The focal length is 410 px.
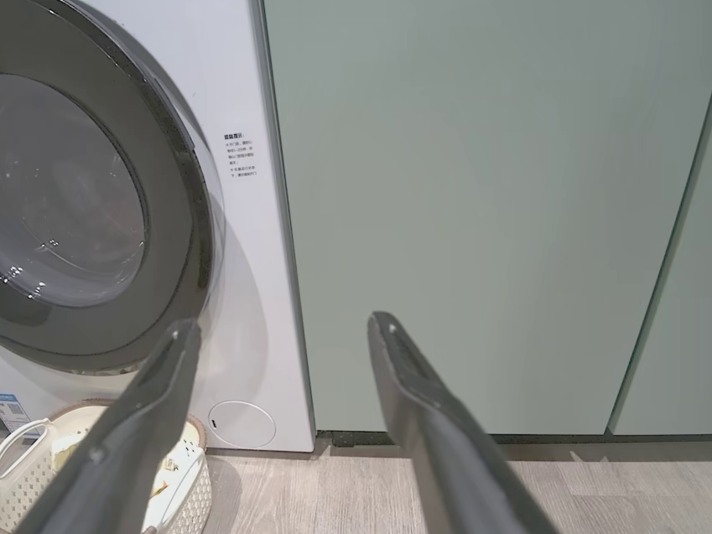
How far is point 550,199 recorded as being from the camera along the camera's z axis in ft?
1.50

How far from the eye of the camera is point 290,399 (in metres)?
0.58

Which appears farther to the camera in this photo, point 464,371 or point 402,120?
point 464,371

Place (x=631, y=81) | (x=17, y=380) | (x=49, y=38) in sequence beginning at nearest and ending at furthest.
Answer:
(x=49, y=38), (x=631, y=81), (x=17, y=380)

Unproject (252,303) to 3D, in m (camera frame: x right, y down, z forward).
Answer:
(-0.132, 0.047, 0.506)

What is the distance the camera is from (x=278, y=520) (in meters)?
0.57

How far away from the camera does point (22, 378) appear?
1.920 ft

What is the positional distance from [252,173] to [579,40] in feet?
1.05

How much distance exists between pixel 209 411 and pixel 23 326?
0.29 m

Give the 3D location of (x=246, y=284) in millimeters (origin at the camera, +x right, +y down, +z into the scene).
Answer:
(-136, 22, 493)

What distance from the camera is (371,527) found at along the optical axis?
1.851 ft

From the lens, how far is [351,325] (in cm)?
52.3

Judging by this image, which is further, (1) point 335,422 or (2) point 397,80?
(1) point 335,422

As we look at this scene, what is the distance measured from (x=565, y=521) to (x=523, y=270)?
374mm

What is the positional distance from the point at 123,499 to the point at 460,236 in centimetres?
44.3

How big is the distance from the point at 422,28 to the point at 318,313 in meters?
0.32

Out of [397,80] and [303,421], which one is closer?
[397,80]

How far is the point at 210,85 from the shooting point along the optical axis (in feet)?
1.27

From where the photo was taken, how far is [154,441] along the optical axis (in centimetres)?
7.0

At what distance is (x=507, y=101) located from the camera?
1.345ft

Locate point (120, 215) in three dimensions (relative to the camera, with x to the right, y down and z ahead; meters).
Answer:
(-0.291, -0.064, 0.470)

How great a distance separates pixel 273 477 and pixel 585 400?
0.46m

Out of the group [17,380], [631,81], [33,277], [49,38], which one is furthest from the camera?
[17,380]
